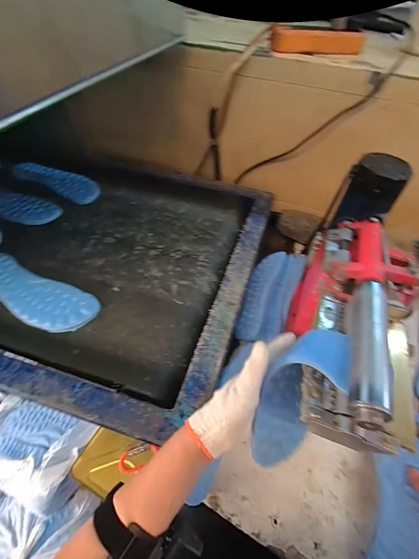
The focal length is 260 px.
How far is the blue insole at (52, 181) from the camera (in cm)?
67.2
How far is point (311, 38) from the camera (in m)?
0.495
